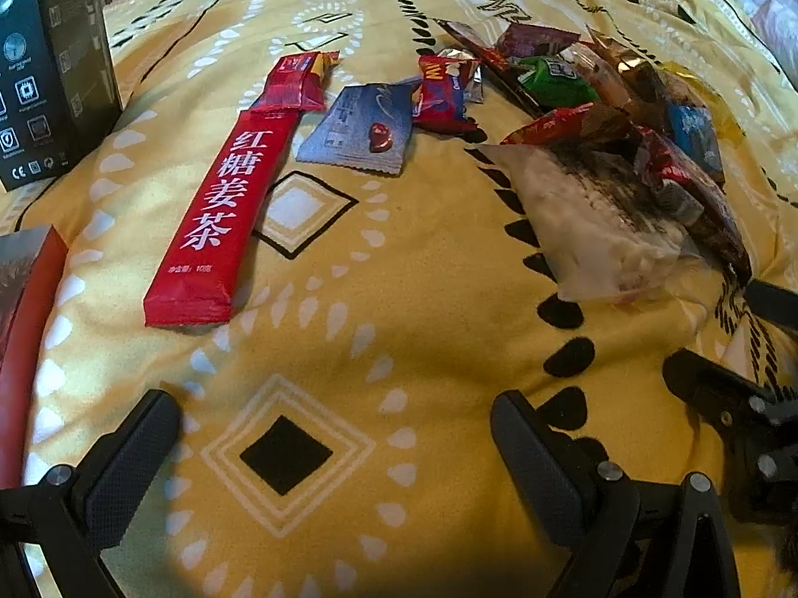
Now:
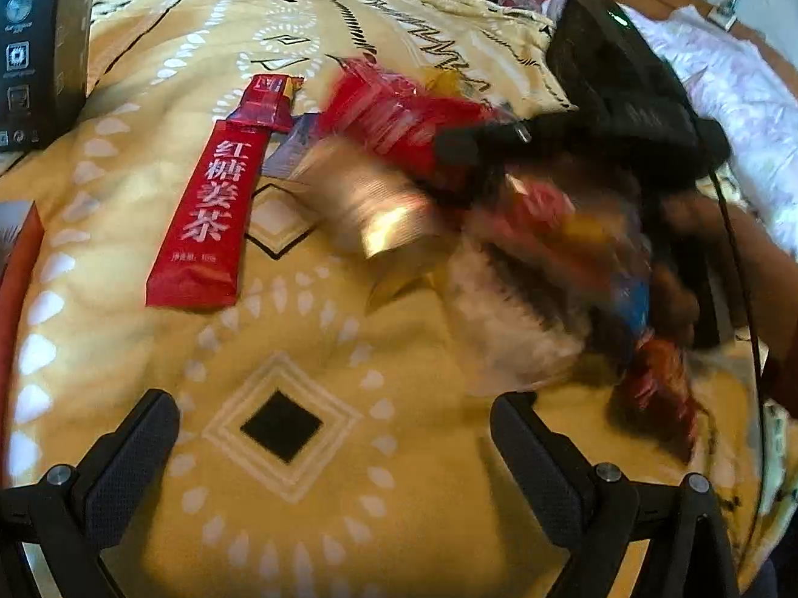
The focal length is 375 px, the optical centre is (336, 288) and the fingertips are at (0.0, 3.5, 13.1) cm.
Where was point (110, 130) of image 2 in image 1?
[127, 142]
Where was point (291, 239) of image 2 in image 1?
[310, 233]
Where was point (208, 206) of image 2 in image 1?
[213, 208]
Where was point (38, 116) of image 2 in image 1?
[61, 141]
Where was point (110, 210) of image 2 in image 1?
[123, 224]
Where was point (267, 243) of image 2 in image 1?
[281, 241]
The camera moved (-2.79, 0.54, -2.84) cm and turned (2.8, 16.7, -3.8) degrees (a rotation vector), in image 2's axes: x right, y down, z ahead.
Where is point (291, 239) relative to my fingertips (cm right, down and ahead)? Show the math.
In image 1: (310, 233)
Lens distortion: small
With the camera's turn undone = (310, 233) rotated by (-2.8, -16.7, 3.8) degrees = (199, 243)
Parallax in x = 199 - 291 = -92 px
Pixels from centre = 199 - 336 = -137 px
Depth = (focal length * move right - pixels from centre * move ahead) / parallax = (375 * (-2.79) - (-137) * (-2.84)) / (-92) = (-1046.25 - 389.08) / (-92) = -1435.33 / (-92) = 15.6 cm
Right of the camera = (x - centre x) * depth / focal length = (291 - 336) * 15.6 / 375 = -1.9 cm
Down from the camera = (y - centre y) * depth / focal length = (239 - 288) * 15.6 / 375 = -2.0 cm
Offset = (right, down, depth) - fingertips = (-1.9, -2.0, 15.6) - (0.0, 3.5, 13.1) = (-1.9, -5.5, 2.5) cm
Between the fingers? no
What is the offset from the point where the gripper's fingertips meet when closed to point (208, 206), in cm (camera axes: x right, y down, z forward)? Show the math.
In image 1: (213, 208)
Lens distortion: small
With the camera's turn undone = (213, 208) rotated by (-2.8, -16.7, 3.8) degrees = (83, 203)
Parallax in x = 83 - 208 = -125 px
Pixels from centre = 83 - 336 = -253 px
Depth = (focal length * move right - pixels from centre * move ahead) / parallax = (375 * (-2.79) - (-253) * (-2.84)) / (-125) = (-1046.25 - 718.52) / (-125) = -1764.77 / (-125) = 14.1 cm
Right of the camera ≈ -5.2 cm
Down from the camera ≈ -3.3 cm
Offset = (right, down, depth) - fingertips = (-5.2, -3.3, 14.1) - (0.0, 3.5, 13.1) = (-5.2, -6.8, 1.0) cm
Between the fingers? no
